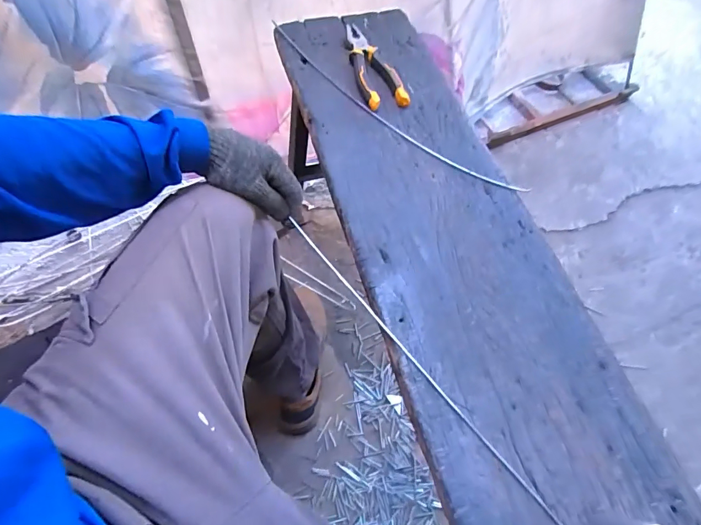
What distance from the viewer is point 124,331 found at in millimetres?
404

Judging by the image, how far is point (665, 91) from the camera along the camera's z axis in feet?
4.327

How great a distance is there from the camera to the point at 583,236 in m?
1.044

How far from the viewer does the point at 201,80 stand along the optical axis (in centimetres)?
87.2

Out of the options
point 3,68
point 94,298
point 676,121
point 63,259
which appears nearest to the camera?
point 94,298

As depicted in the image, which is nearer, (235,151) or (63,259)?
(235,151)

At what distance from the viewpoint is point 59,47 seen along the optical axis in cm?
73.9

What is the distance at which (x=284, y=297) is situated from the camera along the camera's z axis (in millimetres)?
590

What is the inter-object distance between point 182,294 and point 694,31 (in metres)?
1.952

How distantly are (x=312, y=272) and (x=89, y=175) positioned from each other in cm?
60.4

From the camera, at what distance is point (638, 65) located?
54.80 inches

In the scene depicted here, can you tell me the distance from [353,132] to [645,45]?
1.447 m

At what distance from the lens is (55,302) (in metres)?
0.858

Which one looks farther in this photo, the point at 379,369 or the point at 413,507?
the point at 379,369

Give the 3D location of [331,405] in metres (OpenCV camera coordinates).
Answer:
(-0.038, 0.284, 0.815)

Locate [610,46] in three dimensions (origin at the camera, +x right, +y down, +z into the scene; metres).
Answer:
(0.770, -0.641, 1.226)

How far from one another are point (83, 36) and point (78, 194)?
21.31 inches

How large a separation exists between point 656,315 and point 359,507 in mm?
783

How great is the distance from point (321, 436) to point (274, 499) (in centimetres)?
40.6

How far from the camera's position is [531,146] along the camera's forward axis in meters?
1.175

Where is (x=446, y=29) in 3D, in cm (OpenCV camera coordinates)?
(21.5, -52.4, 93.1)

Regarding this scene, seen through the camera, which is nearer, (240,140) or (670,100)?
(240,140)

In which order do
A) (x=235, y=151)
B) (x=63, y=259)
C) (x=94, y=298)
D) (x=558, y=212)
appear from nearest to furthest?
1. (x=94, y=298)
2. (x=235, y=151)
3. (x=63, y=259)
4. (x=558, y=212)
